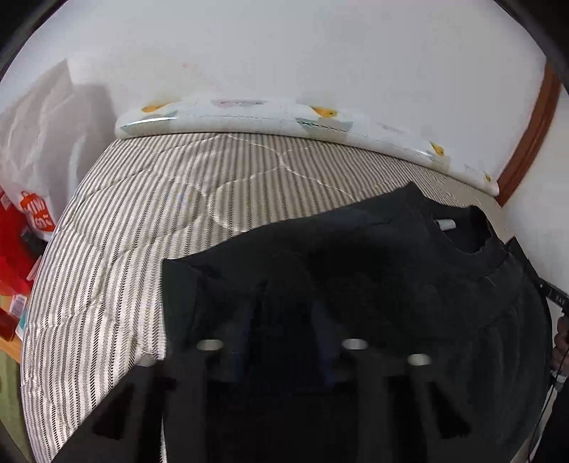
distance from camera to the point at column 148, row 343:
106 mm
closest between the point at column 368, row 115 and the point at column 208, row 355:
The point at column 208, row 355
camera depth of the point at column 429, row 177:
303 mm
closer one (the point at column 165, row 204, the point at column 314, row 124):
The point at column 165, row 204
distance from camera to the point at column 427, row 248:
158 mm
true distance the point at column 429, row 177 to the point at column 427, row 248:
232 mm
the point at column 208, row 355–the point at column 165, row 204 distance:
146 mm
